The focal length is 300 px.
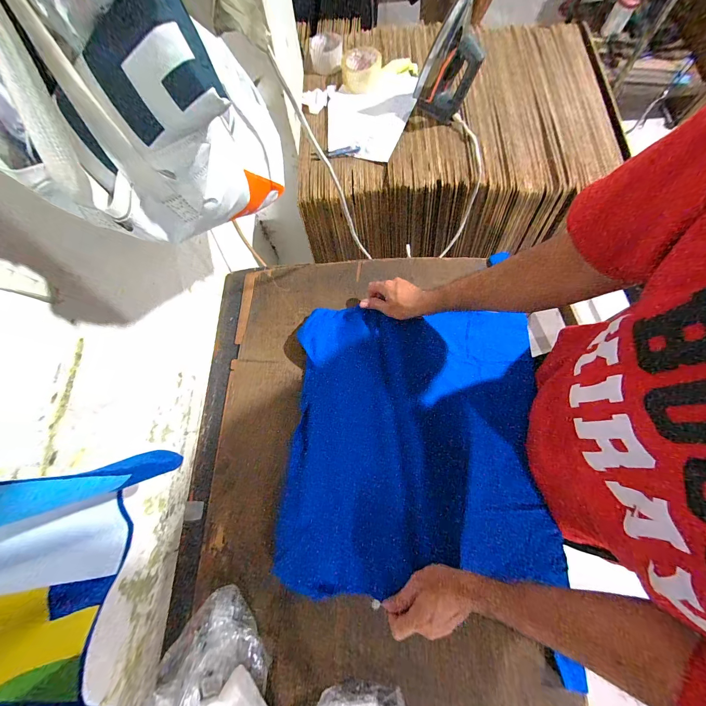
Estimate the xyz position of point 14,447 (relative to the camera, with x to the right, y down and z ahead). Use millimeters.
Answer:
(-331, 93, 292)

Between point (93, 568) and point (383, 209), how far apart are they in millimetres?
799

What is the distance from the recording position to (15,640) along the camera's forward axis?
240 mm

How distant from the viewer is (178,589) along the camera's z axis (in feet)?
1.71

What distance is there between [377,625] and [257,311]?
2.024 feet

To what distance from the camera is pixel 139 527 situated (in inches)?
18.02

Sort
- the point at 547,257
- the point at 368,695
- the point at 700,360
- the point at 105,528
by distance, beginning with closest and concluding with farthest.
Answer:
the point at 700,360, the point at 105,528, the point at 547,257, the point at 368,695

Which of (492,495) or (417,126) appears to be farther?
(417,126)

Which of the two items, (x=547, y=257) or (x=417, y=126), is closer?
(x=547, y=257)

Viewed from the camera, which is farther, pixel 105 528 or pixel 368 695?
pixel 368 695

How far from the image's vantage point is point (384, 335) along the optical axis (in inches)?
23.99

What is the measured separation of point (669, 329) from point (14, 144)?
51.1 cm

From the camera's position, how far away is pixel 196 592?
1.657 feet

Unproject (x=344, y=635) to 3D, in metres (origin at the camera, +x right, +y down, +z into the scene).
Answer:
(-0.014, 0.445, 0.472)

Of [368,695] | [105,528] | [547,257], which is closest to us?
[105,528]

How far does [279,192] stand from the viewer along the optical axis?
18.67 inches

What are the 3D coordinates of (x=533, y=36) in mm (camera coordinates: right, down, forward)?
(490, -860, 814)

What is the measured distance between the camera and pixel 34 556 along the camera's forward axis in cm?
23.8

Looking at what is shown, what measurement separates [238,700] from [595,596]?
50.1 centimetres

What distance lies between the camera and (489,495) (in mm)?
532

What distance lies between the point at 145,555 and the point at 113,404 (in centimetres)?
25.2

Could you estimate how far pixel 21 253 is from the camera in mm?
295

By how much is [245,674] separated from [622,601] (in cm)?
52.0
